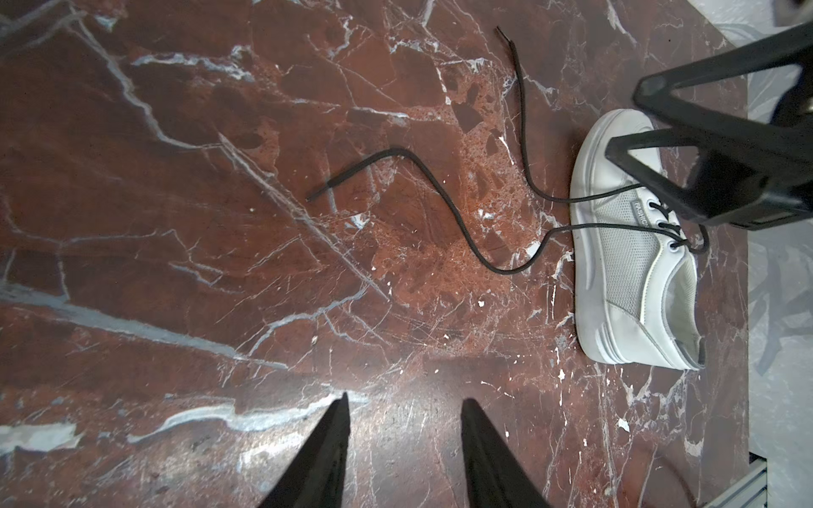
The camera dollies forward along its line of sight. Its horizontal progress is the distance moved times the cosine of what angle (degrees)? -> 64
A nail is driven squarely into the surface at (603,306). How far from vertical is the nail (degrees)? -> 82
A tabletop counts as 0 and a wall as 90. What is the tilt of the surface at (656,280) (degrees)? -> 38
